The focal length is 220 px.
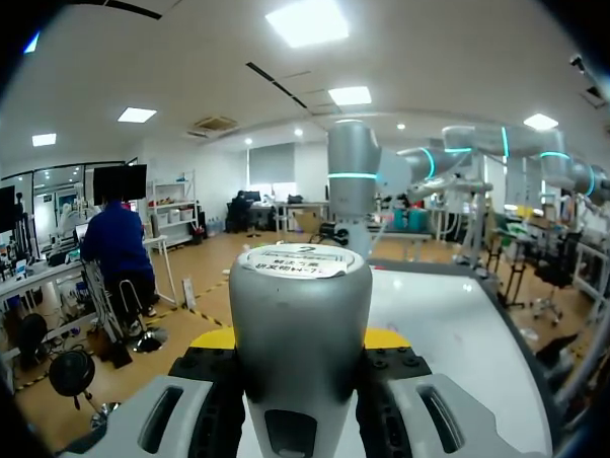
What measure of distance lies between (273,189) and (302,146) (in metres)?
1.42

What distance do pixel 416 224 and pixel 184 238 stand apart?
15.218 feet

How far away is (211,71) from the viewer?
1.92m

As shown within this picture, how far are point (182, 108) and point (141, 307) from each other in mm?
3180

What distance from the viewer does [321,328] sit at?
0.06 m

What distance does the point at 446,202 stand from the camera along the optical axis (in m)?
3.94

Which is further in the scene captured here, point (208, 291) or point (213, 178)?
point (213, 178)

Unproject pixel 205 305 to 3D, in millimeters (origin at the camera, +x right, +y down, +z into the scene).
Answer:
(-1025, 779, 1935)

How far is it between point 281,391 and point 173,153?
5440 millimetres

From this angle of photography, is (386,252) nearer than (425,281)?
No

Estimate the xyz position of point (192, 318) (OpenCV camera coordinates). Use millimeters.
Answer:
(-1049, 823, 1667)

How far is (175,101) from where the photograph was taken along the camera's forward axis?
244.7 cm

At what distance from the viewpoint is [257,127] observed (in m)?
4.28

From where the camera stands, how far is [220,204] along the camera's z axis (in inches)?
214.13

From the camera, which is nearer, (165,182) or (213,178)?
(165,182)

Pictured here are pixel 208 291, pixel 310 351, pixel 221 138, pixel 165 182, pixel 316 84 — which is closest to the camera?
pixel 310 351

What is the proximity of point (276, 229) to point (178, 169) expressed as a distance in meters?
2.92

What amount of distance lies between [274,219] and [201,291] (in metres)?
3.42

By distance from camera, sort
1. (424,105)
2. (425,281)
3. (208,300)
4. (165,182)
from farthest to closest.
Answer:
(165,182)
(424,105)
(208,300)
(425,281)

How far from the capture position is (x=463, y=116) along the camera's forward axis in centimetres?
279.5

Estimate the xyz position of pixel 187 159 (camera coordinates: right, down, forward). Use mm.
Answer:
(-2844, -1718, 4493)

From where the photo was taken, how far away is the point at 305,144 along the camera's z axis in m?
5.34

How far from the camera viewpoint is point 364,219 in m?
0.42
